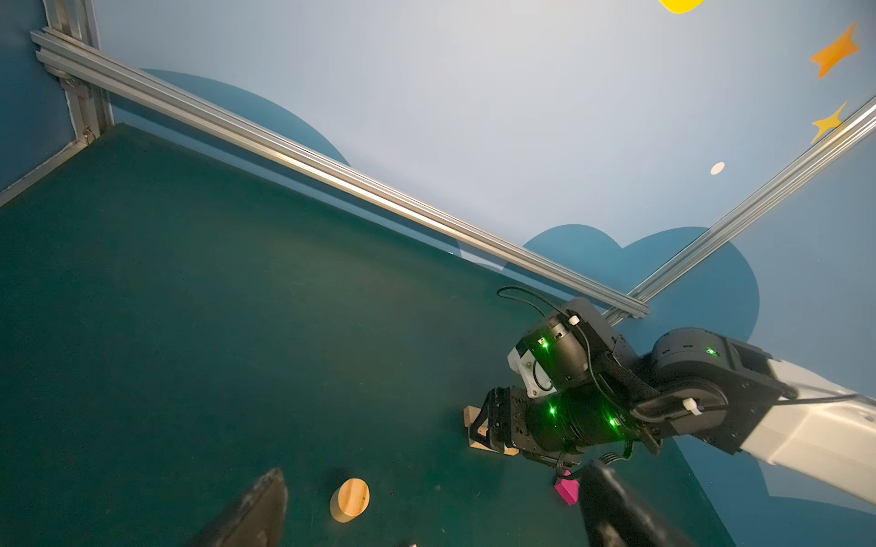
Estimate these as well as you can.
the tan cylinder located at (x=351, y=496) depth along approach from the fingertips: 117 millimeters.
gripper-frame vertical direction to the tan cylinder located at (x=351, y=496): Down.
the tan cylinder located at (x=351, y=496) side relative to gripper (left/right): Left.
